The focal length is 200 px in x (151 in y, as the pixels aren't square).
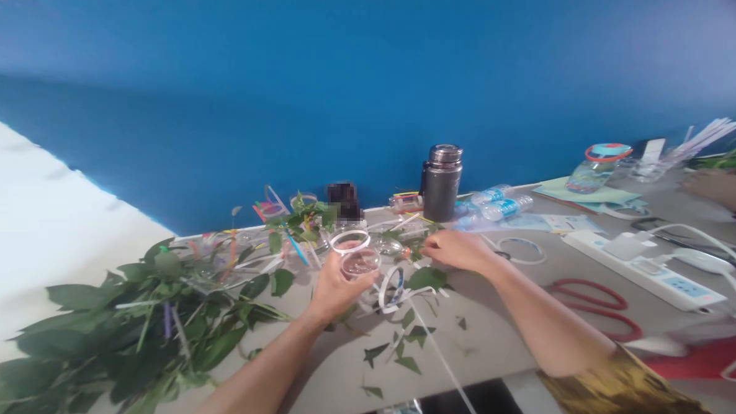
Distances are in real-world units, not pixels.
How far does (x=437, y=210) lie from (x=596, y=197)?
0.496m

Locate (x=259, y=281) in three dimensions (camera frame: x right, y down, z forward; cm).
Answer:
(-23.2, 21.2, 43.8)

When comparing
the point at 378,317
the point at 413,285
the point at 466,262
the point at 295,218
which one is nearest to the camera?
the point at 466,262

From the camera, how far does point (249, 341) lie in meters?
0.333

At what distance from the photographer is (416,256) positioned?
1.423 feet

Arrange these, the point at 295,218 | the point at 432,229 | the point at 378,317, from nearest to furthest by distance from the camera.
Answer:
1. the point at 378,317
2. the point at 295,218
3. the point at 432,229

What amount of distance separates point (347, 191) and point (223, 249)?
15.40 inches

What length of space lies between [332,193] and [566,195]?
725mm

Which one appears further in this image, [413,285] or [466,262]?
[413,285]

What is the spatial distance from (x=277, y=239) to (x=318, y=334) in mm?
191

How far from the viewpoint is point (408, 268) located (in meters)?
0.417

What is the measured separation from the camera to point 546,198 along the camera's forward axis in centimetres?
58.8

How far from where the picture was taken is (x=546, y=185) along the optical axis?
25.71 inches

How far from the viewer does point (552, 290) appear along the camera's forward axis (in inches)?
13.32

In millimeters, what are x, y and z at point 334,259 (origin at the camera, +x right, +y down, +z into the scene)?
(-51, 106, 306)

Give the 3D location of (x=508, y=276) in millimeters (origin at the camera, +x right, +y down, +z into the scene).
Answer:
(190, 124, 260)

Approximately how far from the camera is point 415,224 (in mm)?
456

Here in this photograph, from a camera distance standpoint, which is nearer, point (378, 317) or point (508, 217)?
point (378, 317)

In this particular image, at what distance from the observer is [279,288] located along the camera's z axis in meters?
0.411

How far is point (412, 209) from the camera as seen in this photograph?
61.4cm

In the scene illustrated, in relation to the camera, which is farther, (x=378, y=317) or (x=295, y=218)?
(x=295, y=218)

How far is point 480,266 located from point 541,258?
0.236 meters

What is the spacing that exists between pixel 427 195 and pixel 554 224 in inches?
13.47
